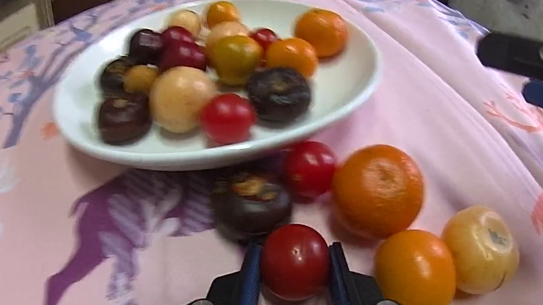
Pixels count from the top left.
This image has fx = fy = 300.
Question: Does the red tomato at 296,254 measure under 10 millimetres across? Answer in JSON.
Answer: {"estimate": false}

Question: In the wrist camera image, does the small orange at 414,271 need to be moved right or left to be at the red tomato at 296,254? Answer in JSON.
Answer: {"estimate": "left"}

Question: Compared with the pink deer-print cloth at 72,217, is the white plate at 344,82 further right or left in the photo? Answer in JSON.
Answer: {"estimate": "right"}

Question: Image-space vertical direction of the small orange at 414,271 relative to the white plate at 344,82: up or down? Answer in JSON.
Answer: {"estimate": "down"}

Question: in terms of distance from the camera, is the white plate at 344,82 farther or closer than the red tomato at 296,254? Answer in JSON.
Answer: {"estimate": "farther"}

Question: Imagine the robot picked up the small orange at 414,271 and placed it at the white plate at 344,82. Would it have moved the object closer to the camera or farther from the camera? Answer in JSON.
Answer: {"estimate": "farther"}

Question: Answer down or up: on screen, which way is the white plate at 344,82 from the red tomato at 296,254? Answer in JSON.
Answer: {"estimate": "up"}

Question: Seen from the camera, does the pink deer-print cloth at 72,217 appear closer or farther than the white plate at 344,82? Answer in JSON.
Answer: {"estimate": "closer"}

